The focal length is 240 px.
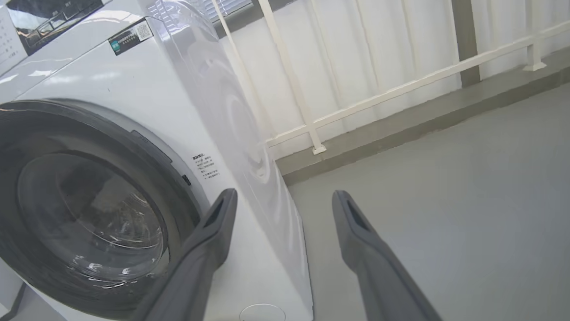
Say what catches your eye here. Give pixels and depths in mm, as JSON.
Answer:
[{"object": "white railing", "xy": [404, 83], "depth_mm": 1108}]

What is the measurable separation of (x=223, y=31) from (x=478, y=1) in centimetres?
106.8

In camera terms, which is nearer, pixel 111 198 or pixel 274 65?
pixel 111 198

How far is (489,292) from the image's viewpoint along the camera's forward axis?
1.583 ft

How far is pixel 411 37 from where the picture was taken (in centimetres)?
102.1

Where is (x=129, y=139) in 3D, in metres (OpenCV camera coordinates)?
(-0.215, -0.029, 0.325)

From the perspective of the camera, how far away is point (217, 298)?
0.516 metres

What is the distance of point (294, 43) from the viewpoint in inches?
41.37

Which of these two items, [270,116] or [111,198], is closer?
[111,198]

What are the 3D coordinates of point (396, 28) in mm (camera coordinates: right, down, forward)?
(479, -569, 1038)

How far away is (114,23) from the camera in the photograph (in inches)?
12.54

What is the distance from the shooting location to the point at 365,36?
3.436 feet

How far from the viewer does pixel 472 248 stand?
22.69 inches

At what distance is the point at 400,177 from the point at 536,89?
2.208 feet

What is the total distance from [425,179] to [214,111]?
2.534 feet

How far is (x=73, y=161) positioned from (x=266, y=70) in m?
0.828

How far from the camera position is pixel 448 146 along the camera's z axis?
38.69 inches

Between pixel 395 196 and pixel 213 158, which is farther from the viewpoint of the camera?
pixel 395 196
